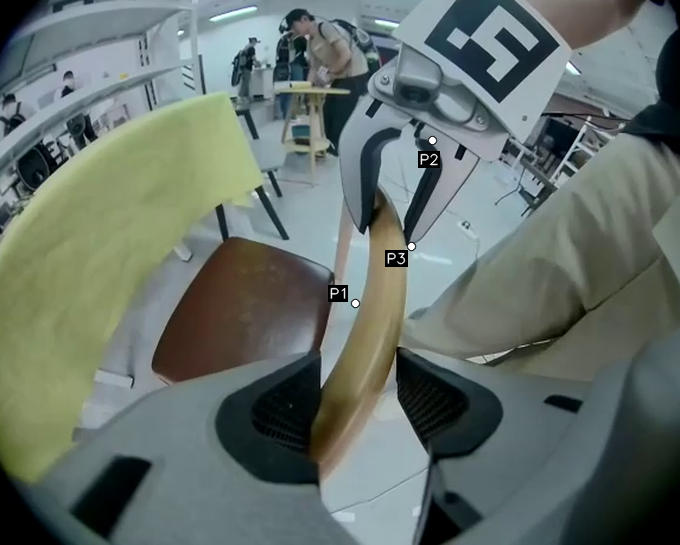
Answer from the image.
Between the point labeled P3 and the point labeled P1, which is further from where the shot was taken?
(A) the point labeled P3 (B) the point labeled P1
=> A
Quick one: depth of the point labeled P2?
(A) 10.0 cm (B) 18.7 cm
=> A
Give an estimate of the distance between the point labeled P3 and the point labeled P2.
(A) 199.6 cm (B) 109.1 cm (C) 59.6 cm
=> B
